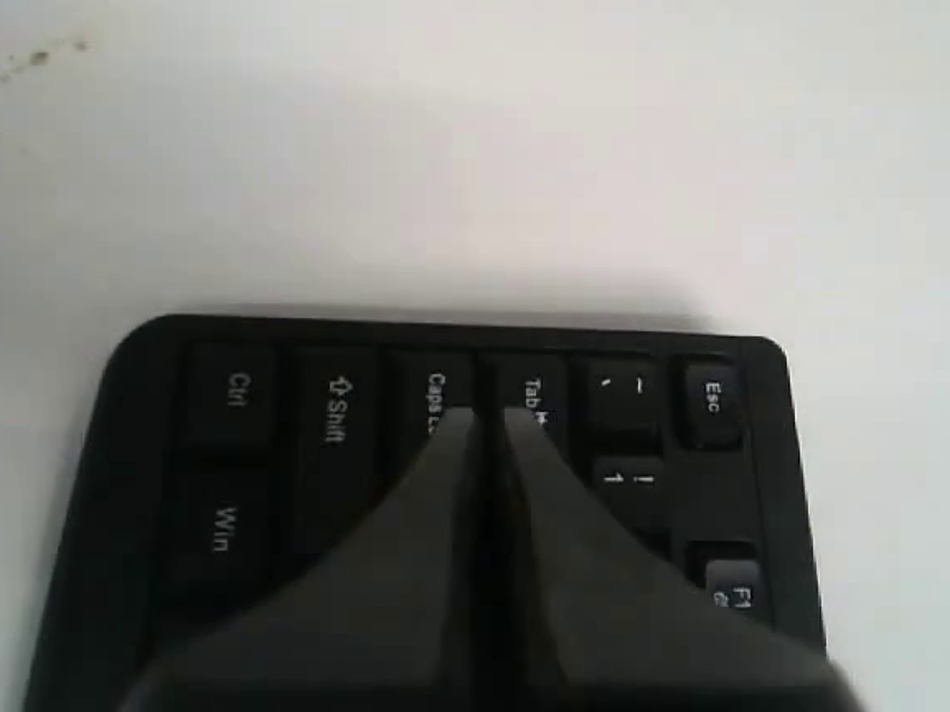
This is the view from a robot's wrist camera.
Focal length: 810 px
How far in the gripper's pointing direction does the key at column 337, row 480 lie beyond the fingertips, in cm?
about 3 centimeters
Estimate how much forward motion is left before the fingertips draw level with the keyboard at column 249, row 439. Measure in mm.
about 30 millimeters
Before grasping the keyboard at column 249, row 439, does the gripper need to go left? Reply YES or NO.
YES
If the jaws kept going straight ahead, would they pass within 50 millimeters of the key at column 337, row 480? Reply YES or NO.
YES
